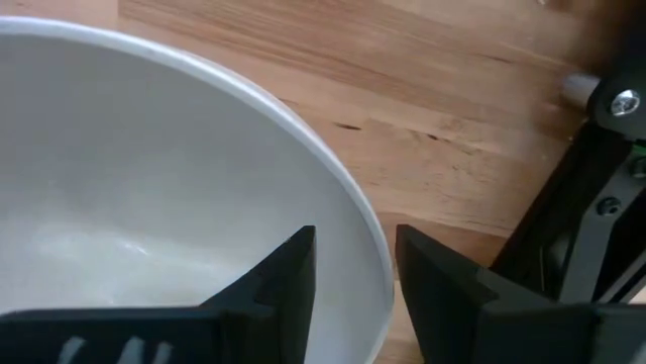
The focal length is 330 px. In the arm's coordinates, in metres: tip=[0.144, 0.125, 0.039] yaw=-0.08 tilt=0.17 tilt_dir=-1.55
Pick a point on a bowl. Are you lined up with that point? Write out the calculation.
Bowl: at (151, 202)
Where the gripper would land: (349, 162)
Error right in the image ≈ -0.089 m
Error up in the image ≈ -0.010 m
Image right, in the arm's axes = (cos(yaw), sin(yaw)) = (cos(-0.08), sin(-0.08)) = (0.997, -0.080)
Image up, in the arm's axes = (-sin(yaw), cos(yaw)) = (0.080, 0.997)
Move = error right × image right + error up × image up = -0.089 × (0.997, -0.080) + (-0.010) × (0.080, 0.997) = (-0.090, -0.003) m
New position = tip + move = (0.144, 0.125) + (-0.090, -0.003) = (0.054, 0.122) m
Length of the move = √((-0.090)² + (-0.003)²) = 0.090 m
Lined up (within 0.02 m)? 0.090 ≥ 0.02, so no
